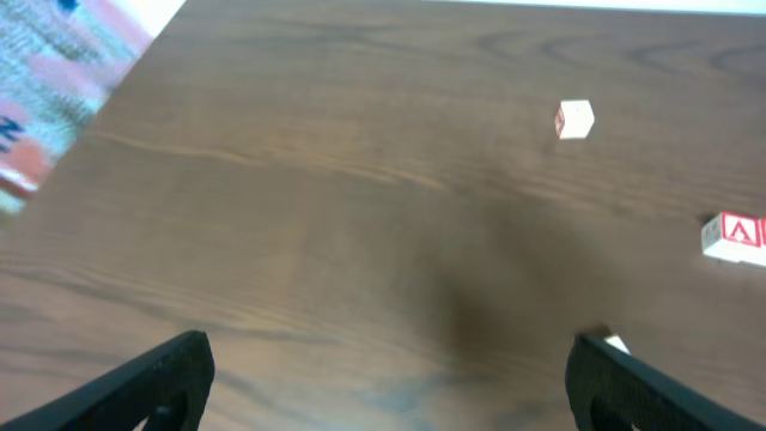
Q: Whether the red-and-white block located at (733, 232) is to the gripper's right.
A: Yes.
Q: What forward distance along the tool axis separates the fingertips from the red-and-white block located at (733, 232)? Answer in cm.
A: 22.6
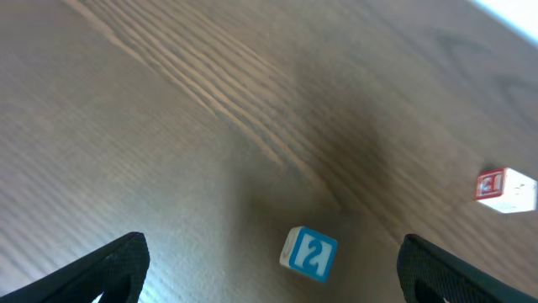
Q: Whether the red-and-white block is to the gripper's right.
A: Yes.
Q: What forward distance along the tool axis separates the fingertips from the red-and-white block? Answer in cm.
A: 13.3
